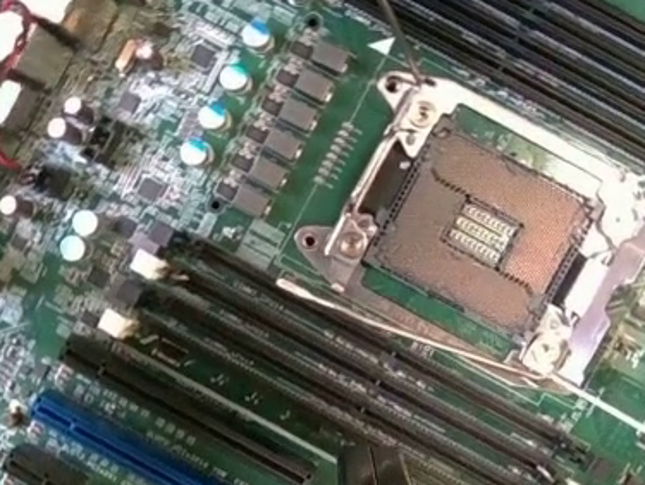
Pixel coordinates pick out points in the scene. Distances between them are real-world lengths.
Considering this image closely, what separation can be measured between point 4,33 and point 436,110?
0.425ft

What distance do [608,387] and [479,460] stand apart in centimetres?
4.8

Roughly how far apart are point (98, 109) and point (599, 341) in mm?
174

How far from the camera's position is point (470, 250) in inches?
8.55

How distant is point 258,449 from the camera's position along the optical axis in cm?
21.1

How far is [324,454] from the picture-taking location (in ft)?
0.715

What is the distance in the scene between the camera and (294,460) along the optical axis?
0.702 ft

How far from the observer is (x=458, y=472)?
0.215 m

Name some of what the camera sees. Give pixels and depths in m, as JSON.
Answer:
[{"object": "open processor socket", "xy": [482, 217], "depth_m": 0.218}]

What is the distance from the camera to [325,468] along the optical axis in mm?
218

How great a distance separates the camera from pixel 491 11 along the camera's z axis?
0.219m

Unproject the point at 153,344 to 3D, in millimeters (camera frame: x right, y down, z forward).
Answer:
(-55, 33, 218)

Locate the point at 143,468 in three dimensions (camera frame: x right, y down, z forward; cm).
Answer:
(-5.7, 7.2, 21.2)

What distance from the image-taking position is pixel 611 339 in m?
0.217

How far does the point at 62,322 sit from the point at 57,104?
0.237 feet
